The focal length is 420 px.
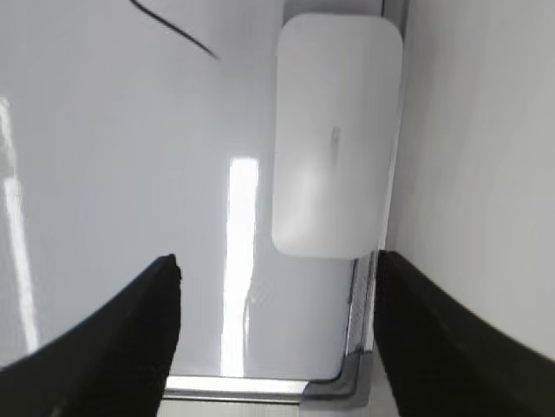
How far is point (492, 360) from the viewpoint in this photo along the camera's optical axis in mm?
70

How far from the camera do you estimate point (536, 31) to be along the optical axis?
0.236m

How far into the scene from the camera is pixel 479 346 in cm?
7.5

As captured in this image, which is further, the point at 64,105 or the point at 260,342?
the point at 260,342

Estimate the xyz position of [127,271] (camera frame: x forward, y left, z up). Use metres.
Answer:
(0.275, 0.098, -0.051)

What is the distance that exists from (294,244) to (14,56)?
187 millimetres

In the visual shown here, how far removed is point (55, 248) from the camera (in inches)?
10.65

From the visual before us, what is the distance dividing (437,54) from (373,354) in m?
0.199

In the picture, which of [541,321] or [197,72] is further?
[541,321]

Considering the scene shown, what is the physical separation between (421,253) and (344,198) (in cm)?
7.8

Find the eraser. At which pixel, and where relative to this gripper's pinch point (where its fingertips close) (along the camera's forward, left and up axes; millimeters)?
(336,131), offset (106, -31, 58)

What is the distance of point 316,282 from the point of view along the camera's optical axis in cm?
27.4

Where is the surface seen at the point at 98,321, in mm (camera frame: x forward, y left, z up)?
(84, 35, -25)

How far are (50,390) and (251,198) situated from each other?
0.200 metres

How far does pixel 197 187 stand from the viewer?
0.258 m

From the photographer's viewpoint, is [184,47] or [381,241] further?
[381,241]

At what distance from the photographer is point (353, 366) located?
285 mm

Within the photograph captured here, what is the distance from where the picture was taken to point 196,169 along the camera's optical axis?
10.04 inches
